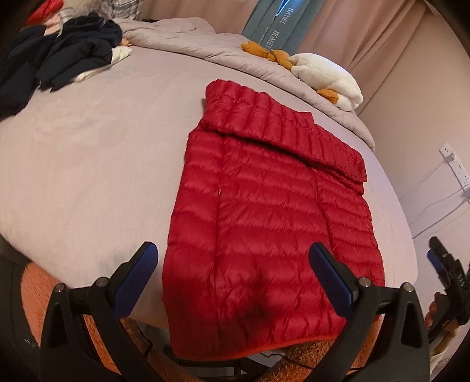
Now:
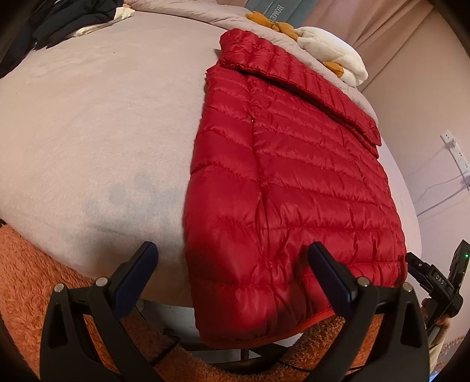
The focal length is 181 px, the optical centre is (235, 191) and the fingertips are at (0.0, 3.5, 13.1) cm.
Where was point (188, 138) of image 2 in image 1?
[165, 216]
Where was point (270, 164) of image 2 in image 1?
[227, 235]
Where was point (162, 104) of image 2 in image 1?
[147, 182]
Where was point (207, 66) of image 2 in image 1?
[190, 128]
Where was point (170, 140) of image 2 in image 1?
[151, 218]
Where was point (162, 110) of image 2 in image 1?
[146, 188]
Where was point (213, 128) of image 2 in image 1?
[183, 210]
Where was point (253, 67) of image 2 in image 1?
[229, 128]
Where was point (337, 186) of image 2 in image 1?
[290, 246]
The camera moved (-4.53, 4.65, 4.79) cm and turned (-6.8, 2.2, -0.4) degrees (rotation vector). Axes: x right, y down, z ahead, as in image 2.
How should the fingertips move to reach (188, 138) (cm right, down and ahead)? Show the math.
Match in image 1: (165, 216)
Lens distortion: too large to triangulate
Depth by eye ≈ 14.4 cm
Right of the camera ≈ -3.9 cm
Down from the camera ≈ -4.5 cm
From the fingertips = (right, down, depth) - fingertips = (-3.9, -4.5, 14.4) - (0.0, 3.5, 13.1) = (-3.9, -8.0, 1.3) cm
If I closed now, would that point be between the fingertips? no
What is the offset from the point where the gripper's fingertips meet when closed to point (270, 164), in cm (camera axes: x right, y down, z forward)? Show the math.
Match in image 1: (227, 235)
Lens distortion: small
Without the rotation = (227, 235) rotated by (6.8, -2.2, 0.4) degrees = (220, 213)
Shift in x = 220 - 270 = -50 px
Pixels from centre = 220 - 235 = -15 px
Depth = (focal length · move right - pixels from centre · move ahead) / shift = (181 · (-4.53) - (-15) · 4.79) / (-50) = (-819.93 - (-71.85)) / (-50) = -748.08 / (-50) = 15.0 cm
Right of the camera = (x - centre x) · depth / focal length = (270 - 235) · 15.0 / 181 = 2.9 cm
Down from the camera = (y - centre y) · depth / focal length = (164 - 191) · 15.0 / 181 = -2.2 cm
From the fingertips = (right, down, depth) - fingertips = (2.9, -2.2, 15.0) - (0.0, 3.5, 13.1) = (2.9, -5.7, 1.9) cm
If I closed now, would that point be between the fingertips? no
